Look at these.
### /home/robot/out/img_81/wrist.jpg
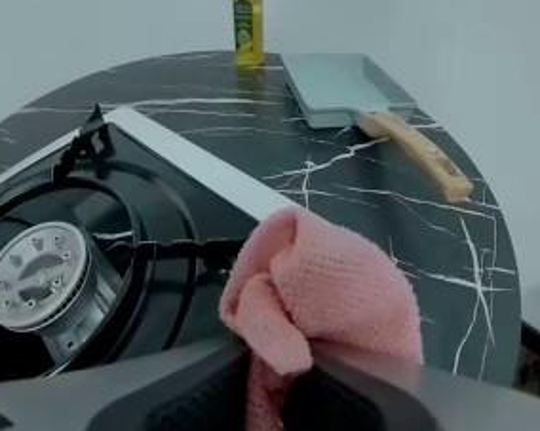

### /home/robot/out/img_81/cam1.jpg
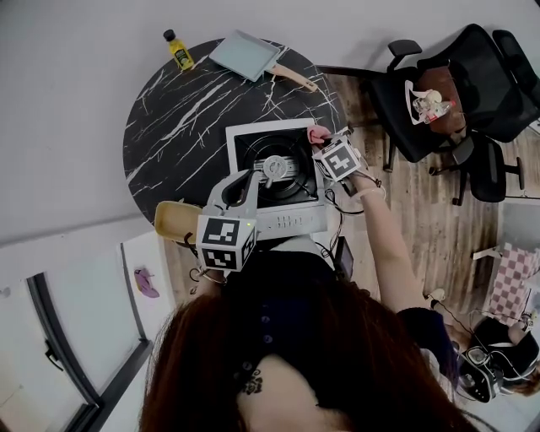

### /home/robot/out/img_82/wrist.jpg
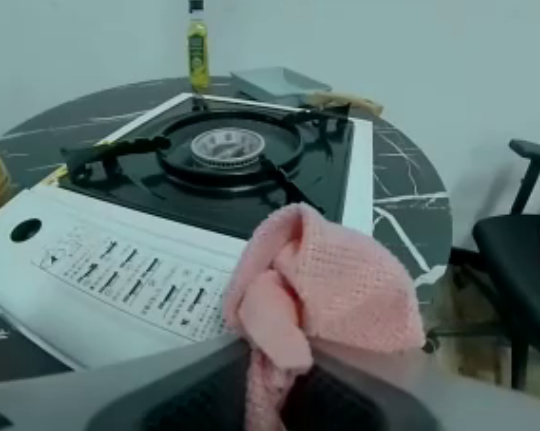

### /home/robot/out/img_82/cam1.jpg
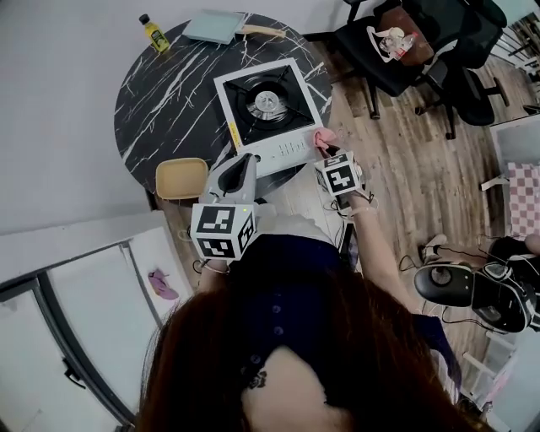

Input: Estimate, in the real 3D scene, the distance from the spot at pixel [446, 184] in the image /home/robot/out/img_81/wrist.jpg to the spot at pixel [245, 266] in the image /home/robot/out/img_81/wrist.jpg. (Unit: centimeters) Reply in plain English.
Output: About 18.2 centimeters apart.
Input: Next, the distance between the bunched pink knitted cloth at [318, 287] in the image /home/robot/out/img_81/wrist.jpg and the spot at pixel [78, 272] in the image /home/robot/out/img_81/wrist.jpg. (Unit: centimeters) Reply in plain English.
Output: Straight line: 11.8 centimeters.
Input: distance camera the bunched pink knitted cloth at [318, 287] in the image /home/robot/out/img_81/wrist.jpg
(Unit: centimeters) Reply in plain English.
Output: I'd estimate 10.2 centimeters.
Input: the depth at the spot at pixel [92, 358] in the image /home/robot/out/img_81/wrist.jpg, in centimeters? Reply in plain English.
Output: The camera is 10.2 centimeters from the spot at pixel [92, 358] in the image /home/robot/out/img_81/wrist.jpg.
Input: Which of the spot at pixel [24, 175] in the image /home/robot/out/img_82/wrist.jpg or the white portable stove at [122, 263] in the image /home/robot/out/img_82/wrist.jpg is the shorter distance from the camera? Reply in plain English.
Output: Should be the white portable stove at [122, 263] in the image /home/robot/out/img_82/wrist.jpg.
